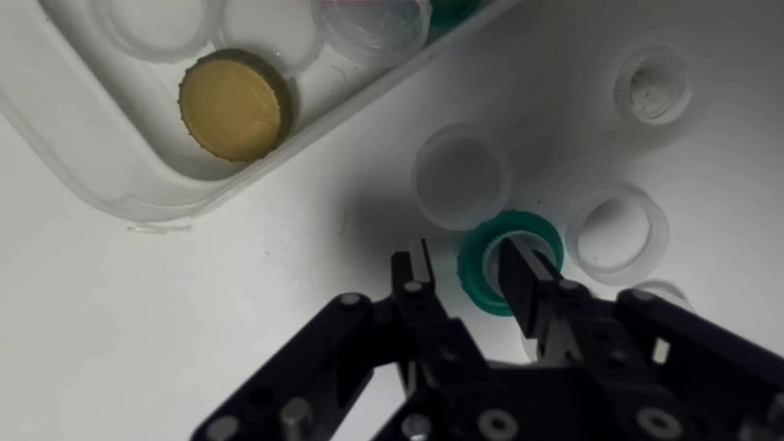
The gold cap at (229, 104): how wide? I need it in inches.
1.5 inches

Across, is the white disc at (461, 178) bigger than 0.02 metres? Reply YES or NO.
YES

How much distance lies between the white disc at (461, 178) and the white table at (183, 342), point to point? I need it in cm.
14.0 centimetres

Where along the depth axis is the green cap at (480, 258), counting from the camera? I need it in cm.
17.4 centimetres

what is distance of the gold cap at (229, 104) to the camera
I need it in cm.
14.6 centimetres

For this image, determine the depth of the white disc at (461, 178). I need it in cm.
17.6 centimetres

